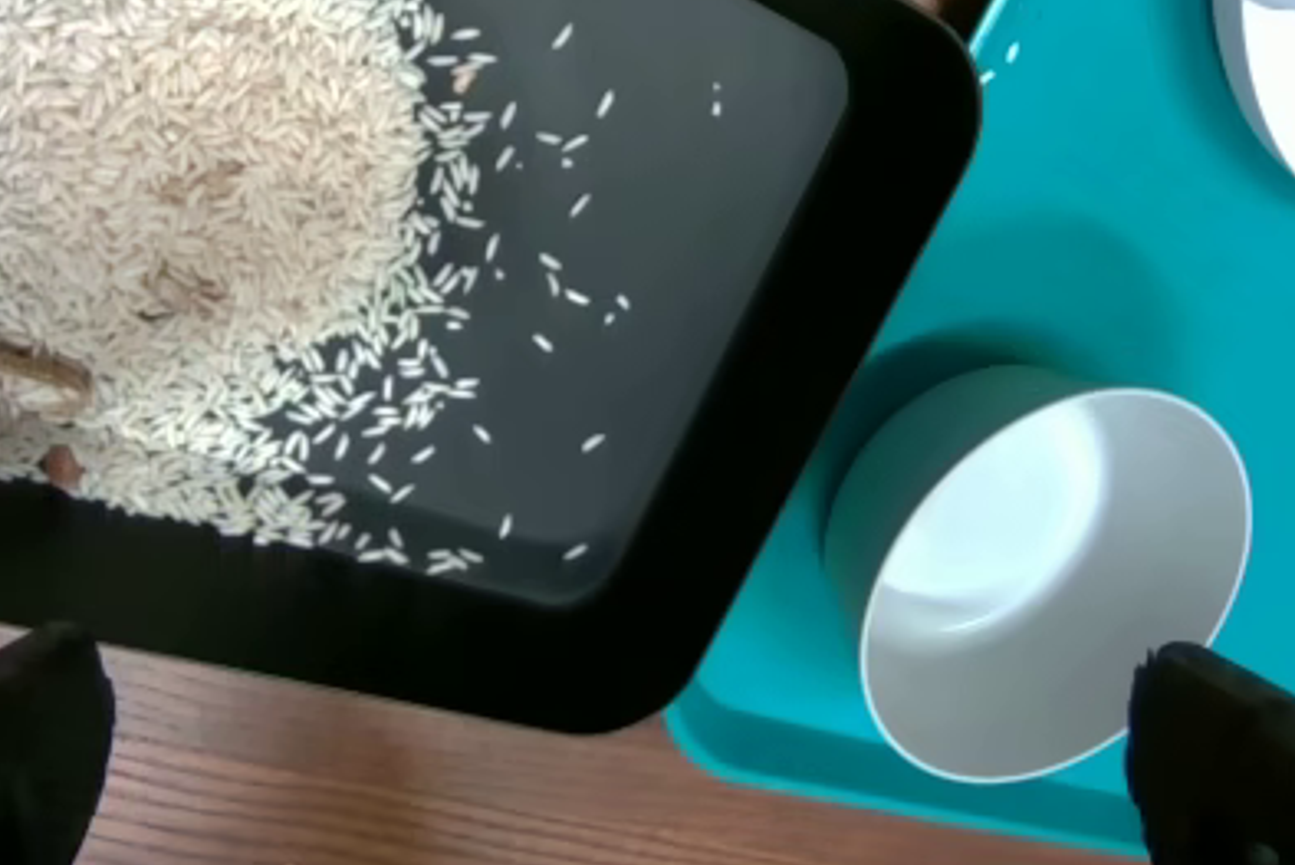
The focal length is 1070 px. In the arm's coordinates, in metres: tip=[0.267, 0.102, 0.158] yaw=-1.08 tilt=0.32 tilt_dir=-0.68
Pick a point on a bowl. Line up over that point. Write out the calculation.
Bowl: at (1040, 504)
Where the gripper would land: (407, 223)
Gap right in the image ≈ 0.186 m
Gap up in the image ≈ -0.102 m
Image right, in the arm's axes = (cos(yaw), sin(yaw)) = (cos(-1.08), sin(-1.08)) = (0.471, -0.882)
Image up, in the arm's axes = (-sin(yaw), cos(yaw)) = (0.882, 0.471)
Move = gap right × image right + gap up × image up = 0.186 × (0.471, -0.882) + (-0.102) × (0.882, 0.471) = (-0.002, -0.212) m
New position = tip + move = (0.267, 0.102) + (-0.002, -0.212) = (0.265, -0.110) m
Length of the move = √((-0.002)² + (-0.212)²) = 0.212 m
Lined up to begin with (within 0.02 m)? 0.212 ≥ 0.02, so no
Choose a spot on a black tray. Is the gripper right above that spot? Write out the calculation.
Black tray: at (764, 215)
Where the gripper would land: (407, 223)
Gap right in the image ≈ 0.089 m
Gap up in the image ≈ -0.005 m
Image right, in the arm's axes = (cos(yaw), sin(yaw)) = (cos(-1.08), sin(-1.08)) = (0.471, -0.882)
Image up, in the arm's axes = (-sin(yaw), cos(yaw)) = (0.882, 0.471)
Move = gap right × image right + gap up × image up = 0.089 × (0.471, -0.882) + (-0.005) × (0.882, 0.471) = (0.038, -0.081) m
New position = tip + move = (0.267, 0.102) + (0.038, -0.081) = (0.305, 0.021) m
Length of the move = √(0.038² + (-0.081)²) = 0.089 m
Lined up (within 0.02 m)? 0.089 ≥ 0.02, so no
